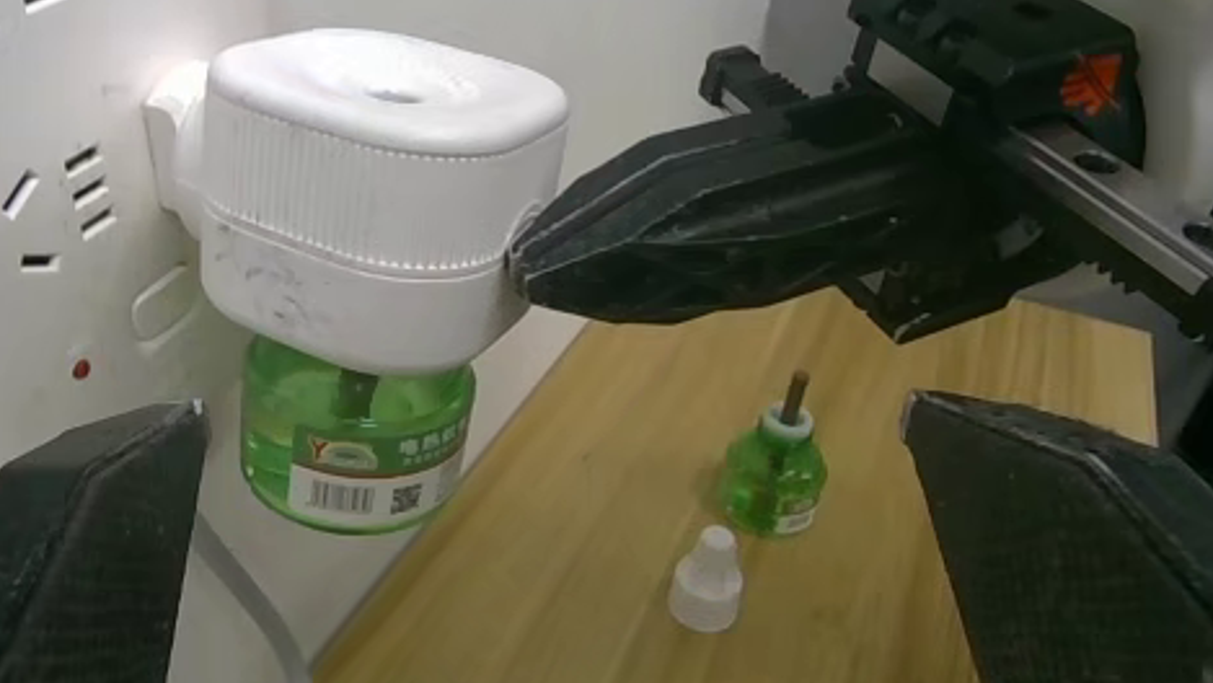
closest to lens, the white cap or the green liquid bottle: the green liquid bottle
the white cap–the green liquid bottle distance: 235mm
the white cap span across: 25mm
